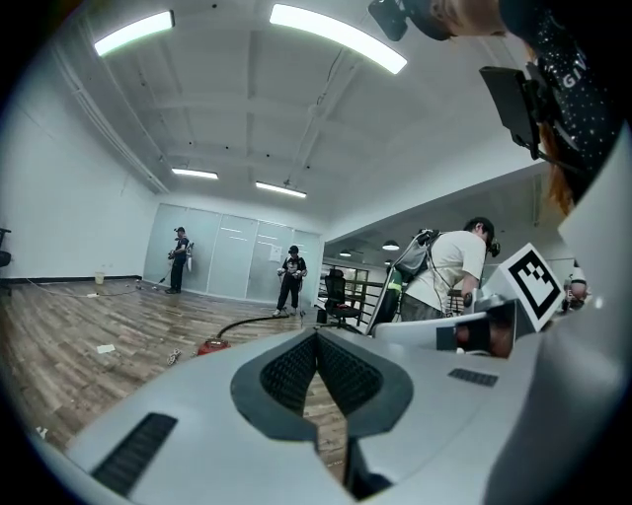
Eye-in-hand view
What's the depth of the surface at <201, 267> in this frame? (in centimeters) 374.2 cm, roughly.
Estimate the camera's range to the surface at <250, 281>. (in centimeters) The camera is 419.4 cm from the surface at <250, 281>.
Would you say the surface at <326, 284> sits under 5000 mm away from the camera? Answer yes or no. yes
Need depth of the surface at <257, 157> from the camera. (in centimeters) Depth: 347.5 cm.
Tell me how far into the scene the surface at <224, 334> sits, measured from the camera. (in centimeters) It's 180.9 cm away.
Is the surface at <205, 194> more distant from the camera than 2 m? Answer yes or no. yes
